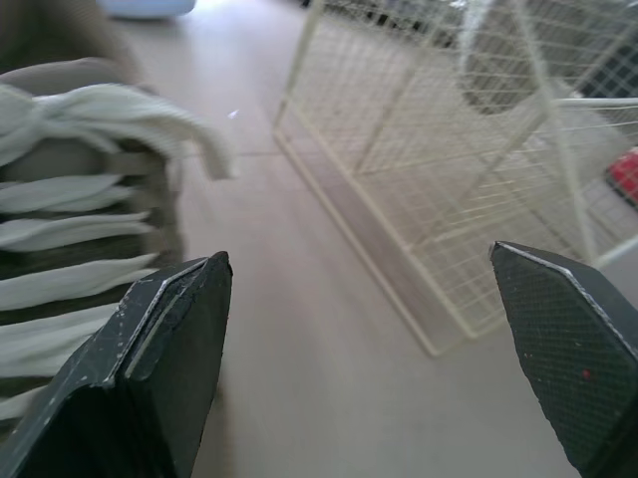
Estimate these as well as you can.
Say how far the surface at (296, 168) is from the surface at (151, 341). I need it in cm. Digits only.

25.1

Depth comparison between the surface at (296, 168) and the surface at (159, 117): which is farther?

surface at (296, 168)

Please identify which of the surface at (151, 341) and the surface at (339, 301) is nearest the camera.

surface at (151, 341)

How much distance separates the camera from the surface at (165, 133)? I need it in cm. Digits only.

12.0

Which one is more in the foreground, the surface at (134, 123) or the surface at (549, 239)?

surface at (134, 123)

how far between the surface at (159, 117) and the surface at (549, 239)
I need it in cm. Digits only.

36.7

